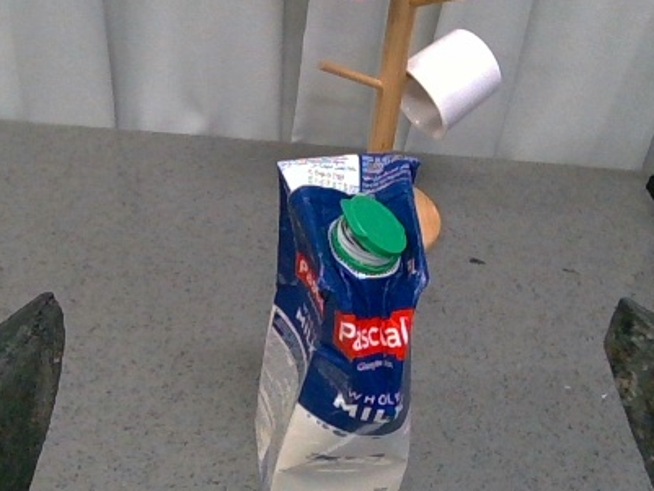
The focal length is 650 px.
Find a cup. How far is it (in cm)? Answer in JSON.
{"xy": [454, 74], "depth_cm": 51.7}
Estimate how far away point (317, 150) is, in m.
0.714
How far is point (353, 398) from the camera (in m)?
0.275
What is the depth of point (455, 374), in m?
0.461
